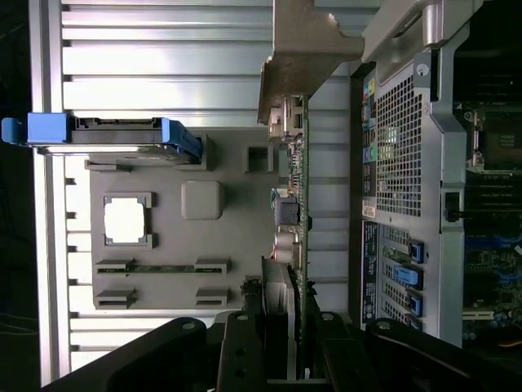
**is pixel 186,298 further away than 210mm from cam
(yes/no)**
Yes

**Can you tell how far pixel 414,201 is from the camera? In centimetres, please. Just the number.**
24.8

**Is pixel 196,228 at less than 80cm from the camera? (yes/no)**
Yes

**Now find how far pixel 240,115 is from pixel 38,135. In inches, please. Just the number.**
8.3

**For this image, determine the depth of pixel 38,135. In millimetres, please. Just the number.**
213

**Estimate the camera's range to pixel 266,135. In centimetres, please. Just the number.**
37.2

